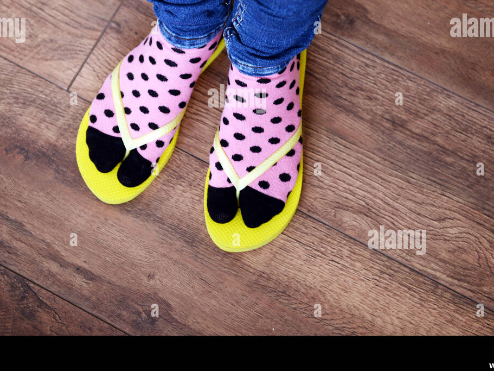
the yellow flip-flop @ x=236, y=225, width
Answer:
Side to side, the width of the yellow flip-flop @ x=236, y=225 is about 9.7 centimeters.
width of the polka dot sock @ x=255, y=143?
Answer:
The real width of the polka dot sock @ x=255, y=143 is roughly 8.4 centimeters.
